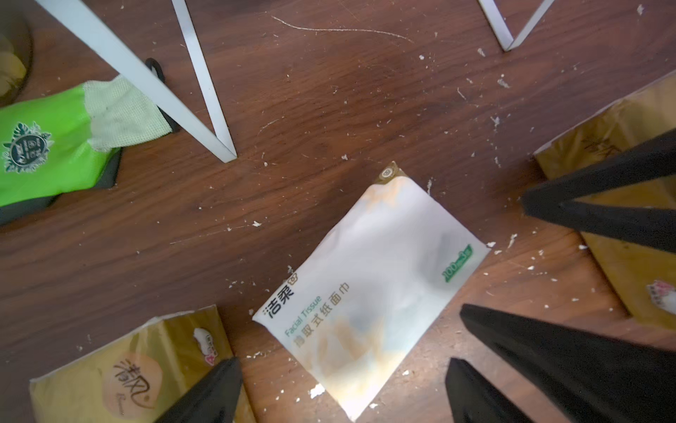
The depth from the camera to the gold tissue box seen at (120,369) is 4.7 in.
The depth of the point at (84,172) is 7.8 in.
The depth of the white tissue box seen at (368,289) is 5.6 in.
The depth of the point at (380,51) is 9.0 in.
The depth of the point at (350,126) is 8.6 in.
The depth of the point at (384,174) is 6.2 in.
